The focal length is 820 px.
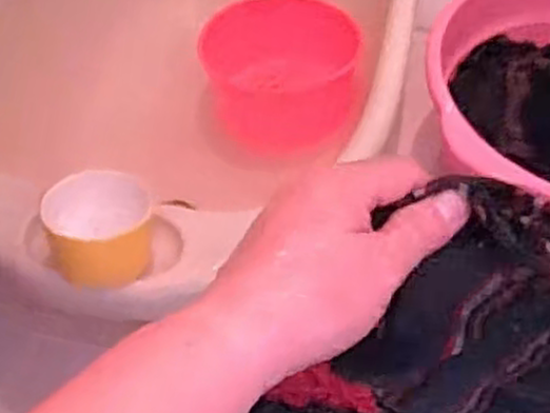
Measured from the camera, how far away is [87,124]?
113.1 centimetres

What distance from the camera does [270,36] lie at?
1024 mm

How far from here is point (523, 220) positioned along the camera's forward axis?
0.338m

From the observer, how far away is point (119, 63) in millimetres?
1143

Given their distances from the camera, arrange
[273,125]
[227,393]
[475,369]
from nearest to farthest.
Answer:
[227,393], [475,369], [273,125]

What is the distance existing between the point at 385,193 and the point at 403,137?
76.5cm

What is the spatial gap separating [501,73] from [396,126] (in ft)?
0.522

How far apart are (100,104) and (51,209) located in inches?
18.87

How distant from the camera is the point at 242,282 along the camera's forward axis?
1.036 ft

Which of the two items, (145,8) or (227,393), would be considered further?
(145,8)

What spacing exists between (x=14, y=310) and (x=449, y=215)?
0.758 meters

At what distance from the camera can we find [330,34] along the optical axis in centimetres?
101.2

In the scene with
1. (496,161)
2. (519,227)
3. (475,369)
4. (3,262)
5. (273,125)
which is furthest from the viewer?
(273,125)

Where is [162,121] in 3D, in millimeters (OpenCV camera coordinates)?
(-161, -122, 1182)

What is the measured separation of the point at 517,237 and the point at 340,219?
75mm

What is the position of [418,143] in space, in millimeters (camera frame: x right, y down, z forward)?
(192, -84, 1097)

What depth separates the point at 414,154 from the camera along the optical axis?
43.22 inches

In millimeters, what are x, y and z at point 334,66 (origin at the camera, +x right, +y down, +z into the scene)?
(74, -174, 1027)

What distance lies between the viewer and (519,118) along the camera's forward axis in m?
0.966

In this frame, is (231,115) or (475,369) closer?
(475,369)

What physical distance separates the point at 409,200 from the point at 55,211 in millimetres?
404

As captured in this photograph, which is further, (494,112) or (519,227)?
(494,112)

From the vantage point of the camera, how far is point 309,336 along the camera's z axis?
0.310 m
